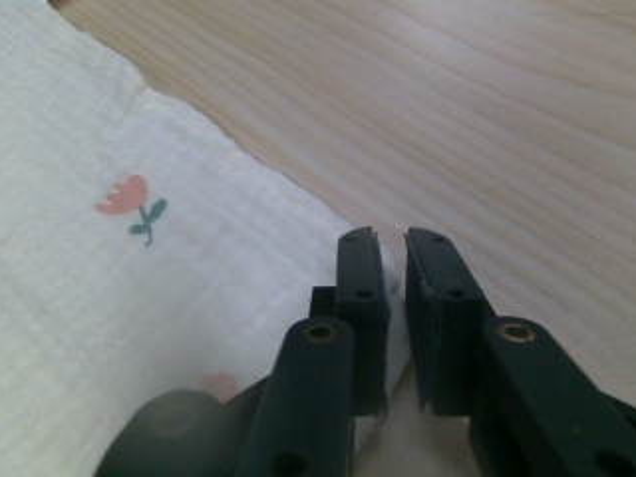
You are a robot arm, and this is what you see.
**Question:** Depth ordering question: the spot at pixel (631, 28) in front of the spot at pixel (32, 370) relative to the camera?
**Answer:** no

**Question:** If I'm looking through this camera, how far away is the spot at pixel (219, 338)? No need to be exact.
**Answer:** 5 in

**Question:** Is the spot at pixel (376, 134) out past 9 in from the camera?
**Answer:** no

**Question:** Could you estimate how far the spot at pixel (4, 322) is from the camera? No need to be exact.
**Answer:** 5 in

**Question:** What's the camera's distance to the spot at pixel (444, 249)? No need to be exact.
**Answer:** 3 in

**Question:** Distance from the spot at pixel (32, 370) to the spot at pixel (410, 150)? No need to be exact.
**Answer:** 5 in

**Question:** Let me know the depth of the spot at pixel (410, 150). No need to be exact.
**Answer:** 5 in

